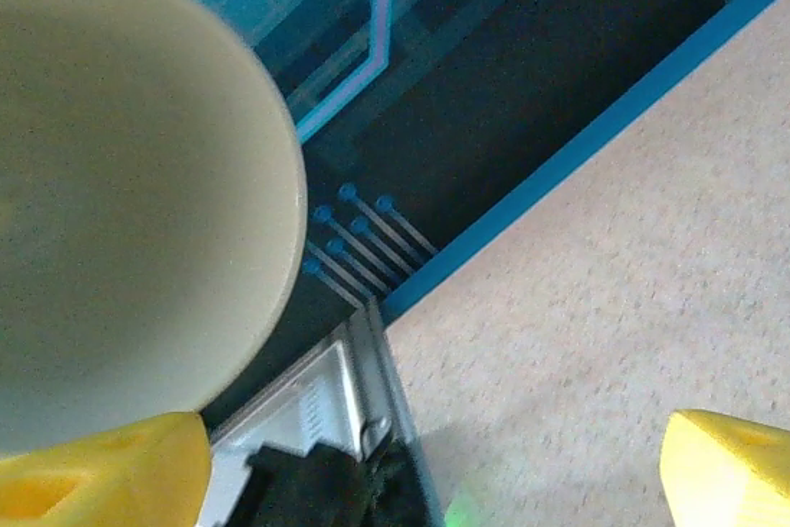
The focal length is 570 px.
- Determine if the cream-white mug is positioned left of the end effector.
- Yes
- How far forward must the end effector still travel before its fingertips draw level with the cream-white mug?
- 4.3cm
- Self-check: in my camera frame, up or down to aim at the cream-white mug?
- Up
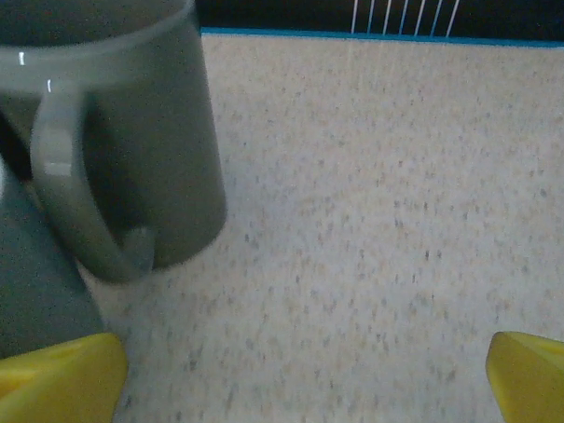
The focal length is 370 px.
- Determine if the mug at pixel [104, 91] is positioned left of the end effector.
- Yes
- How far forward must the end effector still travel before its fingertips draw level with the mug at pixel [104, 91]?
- 5.1cm
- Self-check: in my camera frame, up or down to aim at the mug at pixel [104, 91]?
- Up
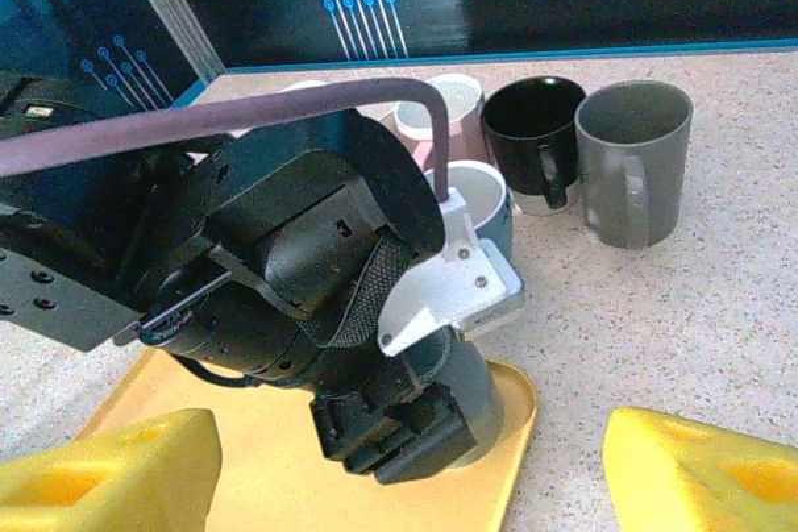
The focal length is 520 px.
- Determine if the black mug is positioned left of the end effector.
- No
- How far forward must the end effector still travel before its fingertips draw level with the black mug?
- 40.9cm
